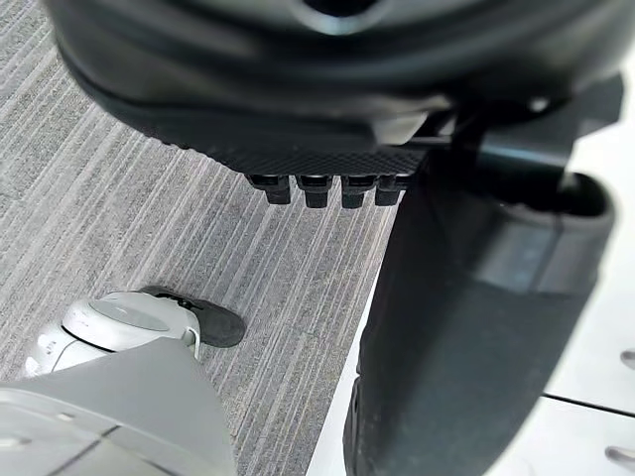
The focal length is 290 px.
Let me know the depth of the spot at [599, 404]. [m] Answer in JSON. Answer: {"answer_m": 0.211}
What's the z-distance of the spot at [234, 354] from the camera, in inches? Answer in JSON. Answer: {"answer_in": 21.6}
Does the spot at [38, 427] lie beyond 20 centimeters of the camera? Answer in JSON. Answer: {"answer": false}
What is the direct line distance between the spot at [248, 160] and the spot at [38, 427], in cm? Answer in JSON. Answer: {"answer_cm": 10.8}
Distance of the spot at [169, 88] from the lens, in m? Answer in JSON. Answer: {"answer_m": 0.048}
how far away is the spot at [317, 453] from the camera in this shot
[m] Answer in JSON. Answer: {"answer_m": 0.553}
